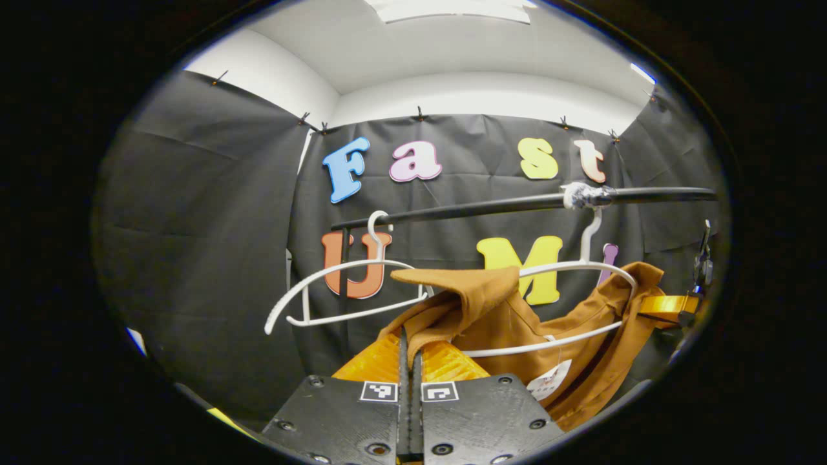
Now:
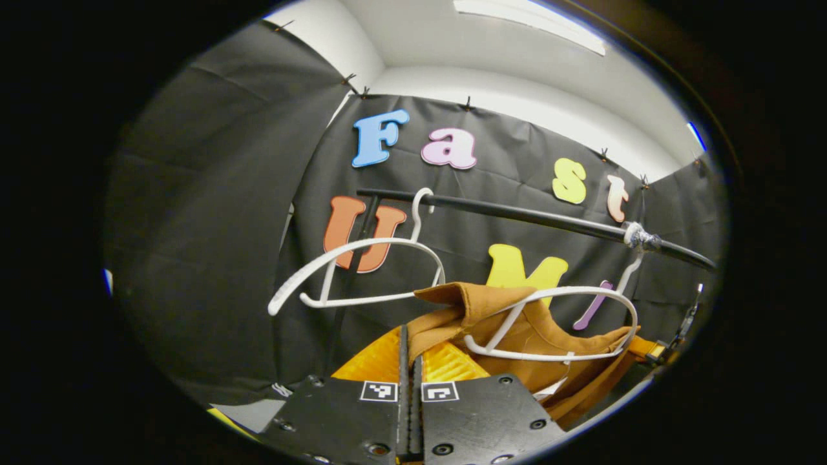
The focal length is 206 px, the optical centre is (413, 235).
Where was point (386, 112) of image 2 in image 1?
[348, 142]
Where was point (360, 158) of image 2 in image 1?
[336, 194]
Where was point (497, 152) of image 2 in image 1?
[459, 152]
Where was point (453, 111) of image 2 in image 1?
[408, 124]
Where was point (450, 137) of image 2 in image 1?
[411, 151]
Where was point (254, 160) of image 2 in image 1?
[242, 216]
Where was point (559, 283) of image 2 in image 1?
[557, 259]
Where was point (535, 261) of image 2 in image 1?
[526, 245]
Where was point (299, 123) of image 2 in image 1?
[271, 174]
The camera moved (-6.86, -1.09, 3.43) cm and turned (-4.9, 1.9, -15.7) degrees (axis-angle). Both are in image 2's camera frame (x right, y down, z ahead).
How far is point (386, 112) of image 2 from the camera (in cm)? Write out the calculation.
Match in image 1: (348, 142)
Lens distortion: too large to triangulate
Estimated depth: about 80.0 cm
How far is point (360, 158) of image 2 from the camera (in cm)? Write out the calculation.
Match in image 1: (336, 194)
Lens distortion: too large to triangulate
Estimated depth: about 77.3 cm
